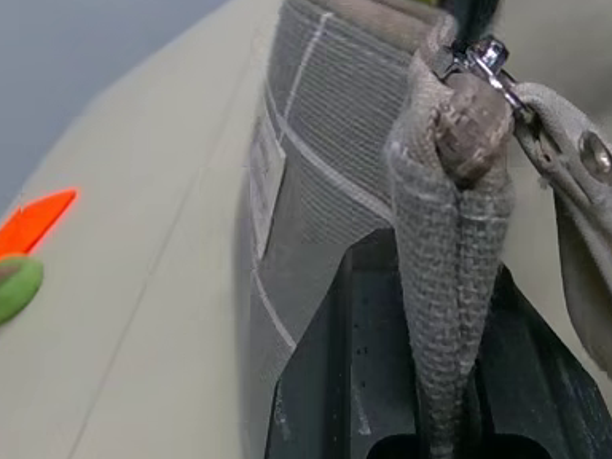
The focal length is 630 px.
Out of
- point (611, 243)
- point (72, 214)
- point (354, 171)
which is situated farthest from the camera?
point (72, 214)

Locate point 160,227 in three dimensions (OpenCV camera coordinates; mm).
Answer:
(-90, -2, 400)

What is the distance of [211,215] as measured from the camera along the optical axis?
0.359 m

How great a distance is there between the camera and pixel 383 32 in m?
0.101

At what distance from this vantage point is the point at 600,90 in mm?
203

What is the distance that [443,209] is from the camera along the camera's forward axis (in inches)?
2.39

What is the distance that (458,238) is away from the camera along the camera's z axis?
6.1 cm

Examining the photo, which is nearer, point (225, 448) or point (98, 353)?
point (225, 448)

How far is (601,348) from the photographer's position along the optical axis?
0.323 feet

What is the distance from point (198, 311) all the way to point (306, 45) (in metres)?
0.196

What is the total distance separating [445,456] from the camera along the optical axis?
6.3cm

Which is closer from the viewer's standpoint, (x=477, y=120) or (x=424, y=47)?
(x=477, y=120)

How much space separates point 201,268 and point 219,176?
0.279 feet

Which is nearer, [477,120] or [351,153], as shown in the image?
[477,120]

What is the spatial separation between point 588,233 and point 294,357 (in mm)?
44

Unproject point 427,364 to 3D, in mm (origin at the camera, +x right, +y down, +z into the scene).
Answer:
(12, 13, 62)

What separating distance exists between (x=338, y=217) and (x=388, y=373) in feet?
0.193

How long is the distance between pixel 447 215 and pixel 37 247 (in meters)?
0.555

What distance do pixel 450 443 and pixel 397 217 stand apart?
0.023 meters

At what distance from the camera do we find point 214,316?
0.937ft

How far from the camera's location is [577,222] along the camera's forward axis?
0.268 ft

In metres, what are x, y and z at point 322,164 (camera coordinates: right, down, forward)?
(0.003, -0.013, 0.122)

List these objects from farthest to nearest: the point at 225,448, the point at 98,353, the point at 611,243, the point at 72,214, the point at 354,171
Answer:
1. the point at 72,214
2. the point at 98,353
3. the point at 225,448
4. the point at 354,171
5. the point at 611,243
